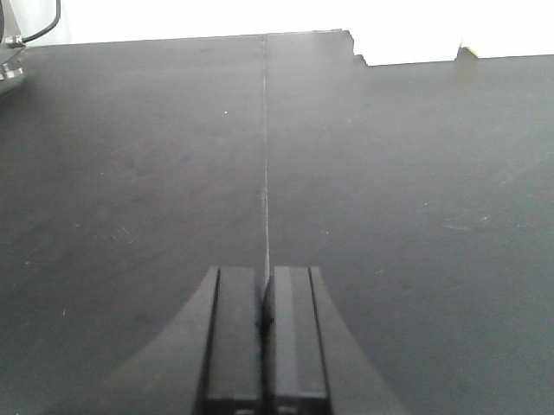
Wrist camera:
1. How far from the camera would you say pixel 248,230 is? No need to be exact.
34 cm
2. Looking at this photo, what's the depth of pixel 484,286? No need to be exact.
28 cm
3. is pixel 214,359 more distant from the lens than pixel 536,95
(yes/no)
no
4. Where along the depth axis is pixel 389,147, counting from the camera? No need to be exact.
43 cm
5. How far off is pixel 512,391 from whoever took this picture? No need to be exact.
22 cm
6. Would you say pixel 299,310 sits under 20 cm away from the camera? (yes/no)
yes
